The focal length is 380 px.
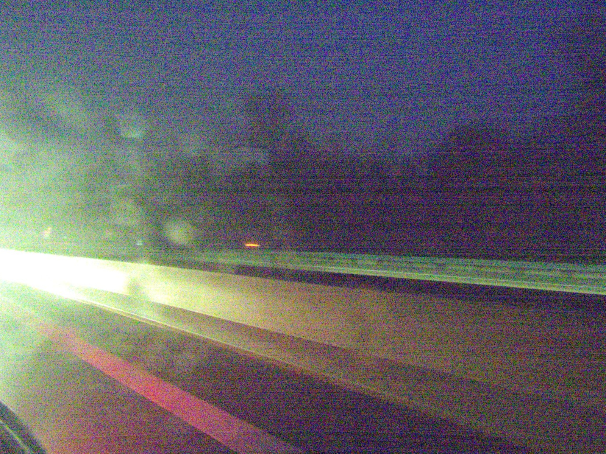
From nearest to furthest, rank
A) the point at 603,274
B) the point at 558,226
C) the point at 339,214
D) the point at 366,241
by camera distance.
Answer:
the point at 603,274, the point at 558,226, the point at 366,241, the point at 339,214

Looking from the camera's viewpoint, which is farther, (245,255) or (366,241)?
(245,255)

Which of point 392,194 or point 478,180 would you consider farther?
point 392,194

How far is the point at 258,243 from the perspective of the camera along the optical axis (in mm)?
42747

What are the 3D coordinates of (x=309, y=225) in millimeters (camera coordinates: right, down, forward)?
(789, -174, 42589)

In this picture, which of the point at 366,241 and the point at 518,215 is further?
the point at 366,241

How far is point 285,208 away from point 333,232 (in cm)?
1244

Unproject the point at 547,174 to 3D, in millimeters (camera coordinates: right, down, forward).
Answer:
(16055, -3349, 24745)

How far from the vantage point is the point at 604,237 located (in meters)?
24.1

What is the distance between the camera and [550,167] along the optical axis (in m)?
24.7

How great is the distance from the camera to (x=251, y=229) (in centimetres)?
4335

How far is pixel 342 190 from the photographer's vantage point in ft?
123

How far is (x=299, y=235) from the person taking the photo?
43332 millimetres

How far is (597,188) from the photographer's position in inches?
916

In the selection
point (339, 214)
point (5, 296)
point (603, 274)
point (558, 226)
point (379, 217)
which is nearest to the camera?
point (5, 296)

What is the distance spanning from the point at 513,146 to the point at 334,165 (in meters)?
15.7

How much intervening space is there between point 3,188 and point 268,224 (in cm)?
3761

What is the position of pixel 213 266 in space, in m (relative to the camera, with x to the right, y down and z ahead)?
(-1.75, 0.77, 7.48)

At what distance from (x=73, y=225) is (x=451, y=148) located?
2904cm

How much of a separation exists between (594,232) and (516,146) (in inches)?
286

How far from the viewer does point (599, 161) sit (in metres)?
22.7

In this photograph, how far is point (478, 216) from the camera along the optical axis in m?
35.8

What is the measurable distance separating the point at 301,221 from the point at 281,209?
19.7 feet
